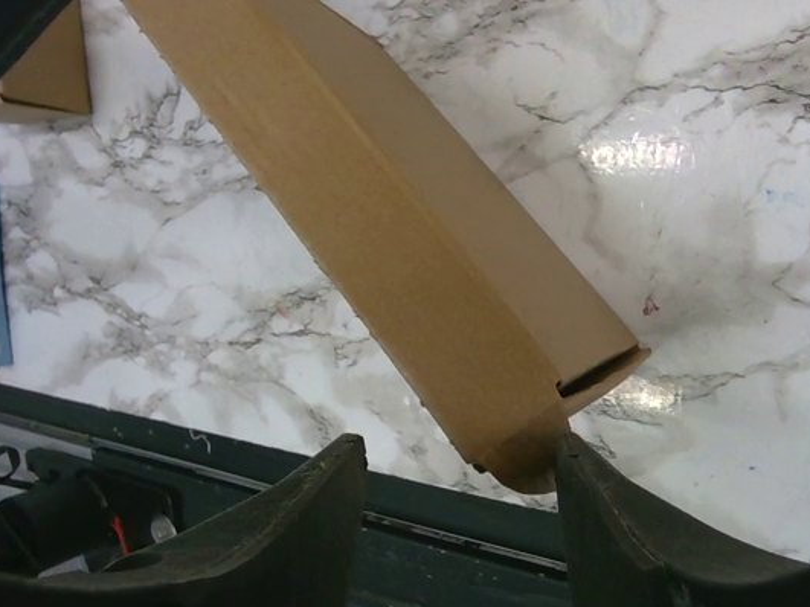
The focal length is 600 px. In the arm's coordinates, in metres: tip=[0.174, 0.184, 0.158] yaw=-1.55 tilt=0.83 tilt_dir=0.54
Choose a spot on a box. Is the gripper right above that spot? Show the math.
Box: at (504, 342)
Going straight down, the gripper lands at: (458, 448)
Error right in the picture ≈ 0.010 m
Error up in the picture ≈ 0.026 m
Picture right, in the arm's axes = (cos(yaw), sin(yaw)) = (cos(-1.55), sin(-1.55)) = (0.021, -1.000)
Picture up, in the arm's axes = (-sin(yaw), cos(yaw)) = (1.000, 0.021)
Move = error right × picture right + error up × picture up = 0.010 × (0.021, -1.000) + 0.026 × (1.000, 0.021) = (0.026, -0.009) m
New position = tip + move = (0.174, 0.184) + (0.026, -0.009) = (0.200, 0.175) m
Distance to move = √(0.026² + (-0.009)²) = 0.028 m
Lined up (within 0.02 m)? 0.028 ≥ 0.02, so no
